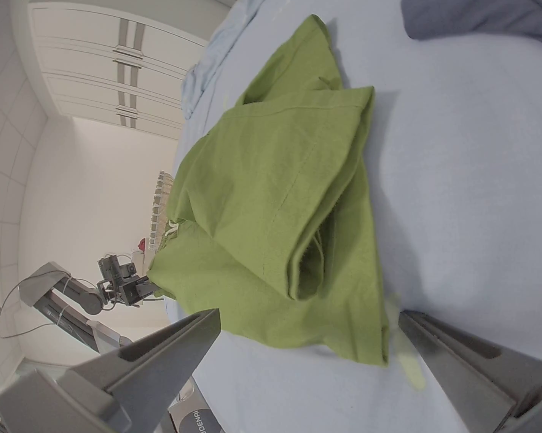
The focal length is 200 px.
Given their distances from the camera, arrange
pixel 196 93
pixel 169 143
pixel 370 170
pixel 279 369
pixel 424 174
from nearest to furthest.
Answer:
1. pixel 424 174
2. pixel 370 170
3. pixel 279 369
4. pixel 196 93
5. pixel 169 143

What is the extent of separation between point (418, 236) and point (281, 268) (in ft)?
0.21

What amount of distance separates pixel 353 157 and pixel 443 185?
0.04 m

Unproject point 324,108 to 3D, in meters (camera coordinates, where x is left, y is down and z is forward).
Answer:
(-0.027, -0.058, 0.094)

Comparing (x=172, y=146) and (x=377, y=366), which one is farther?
(x=172, y=146)

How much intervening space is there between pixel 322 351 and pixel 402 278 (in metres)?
0.06

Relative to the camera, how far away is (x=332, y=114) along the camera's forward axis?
0.09 metres

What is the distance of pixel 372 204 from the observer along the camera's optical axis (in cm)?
7.9

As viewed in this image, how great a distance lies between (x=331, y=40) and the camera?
123 millimetres

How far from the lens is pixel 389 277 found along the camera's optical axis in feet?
0.22

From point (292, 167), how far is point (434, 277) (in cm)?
8.3

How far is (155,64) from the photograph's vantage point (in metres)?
1.14

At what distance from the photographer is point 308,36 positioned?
14.1cm

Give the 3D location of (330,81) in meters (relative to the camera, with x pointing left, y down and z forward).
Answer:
(-0.036, -0.090, 0.112)

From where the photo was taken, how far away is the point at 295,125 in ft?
0.35

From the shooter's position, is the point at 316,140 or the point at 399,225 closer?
the point at 399,225

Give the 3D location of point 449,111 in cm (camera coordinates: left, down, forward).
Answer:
(-6.9, -4.3, 5.3)

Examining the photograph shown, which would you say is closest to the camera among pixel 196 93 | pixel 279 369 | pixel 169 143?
pixel 279 369

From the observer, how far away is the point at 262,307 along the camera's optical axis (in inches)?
4.90

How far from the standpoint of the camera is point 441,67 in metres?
0.05

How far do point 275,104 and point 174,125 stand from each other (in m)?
2.28

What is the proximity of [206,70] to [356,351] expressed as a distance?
36.61 inches

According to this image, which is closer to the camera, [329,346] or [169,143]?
[329,346]
